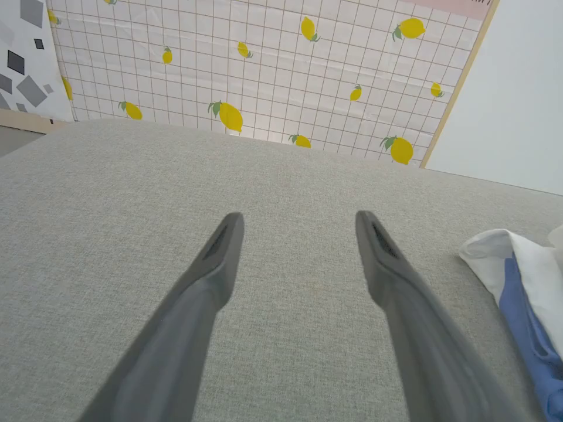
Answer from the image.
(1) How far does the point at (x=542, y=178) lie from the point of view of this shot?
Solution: 44.9 inches.
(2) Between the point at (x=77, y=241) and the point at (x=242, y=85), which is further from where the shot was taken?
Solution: The point at (x=242, y=85).
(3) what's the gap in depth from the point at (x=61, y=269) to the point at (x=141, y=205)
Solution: 2.8 inches.
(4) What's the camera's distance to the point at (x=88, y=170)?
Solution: 13.3 inches.
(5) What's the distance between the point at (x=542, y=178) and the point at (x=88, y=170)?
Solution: 61.2 inches.
